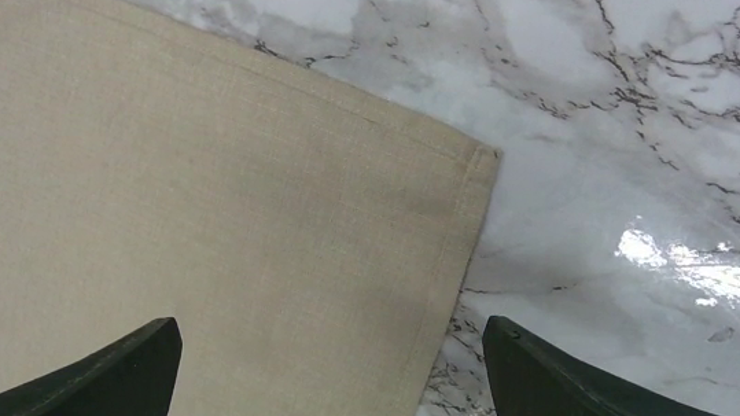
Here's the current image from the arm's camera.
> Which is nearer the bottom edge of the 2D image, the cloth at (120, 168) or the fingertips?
The fingertips are closer to the bottom edge than the cloth at (120, 168).
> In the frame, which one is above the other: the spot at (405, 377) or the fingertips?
The fingertips appear above the spot at (405, 377) in the frame.
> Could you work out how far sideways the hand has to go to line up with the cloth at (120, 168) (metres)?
Should be 0.105 metres left.
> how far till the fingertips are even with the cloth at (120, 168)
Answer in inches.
The cloth at (120, 168): 4.8 inches.
